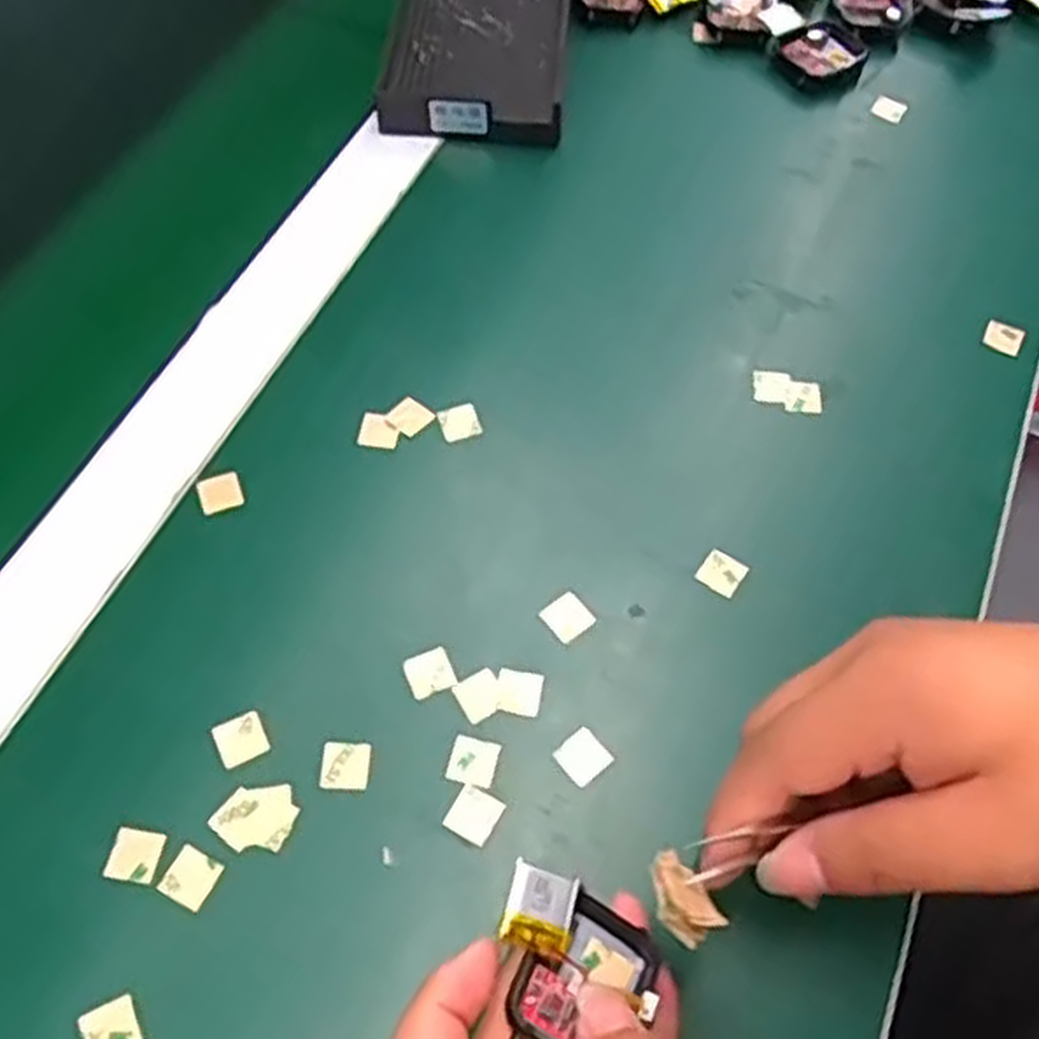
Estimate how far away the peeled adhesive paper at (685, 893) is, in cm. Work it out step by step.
Opposite edges: (659, 853), (703, 942)
Actual size: about 2.8 cm
Size in the image = sqrt((703 - 659)^2 + (942 - 853)^2) = 99 px
Focal length: about 1010 px
Distance = focal length * actual size / size in the image = 1010 * 2.8 / 99 = 28.6 cm
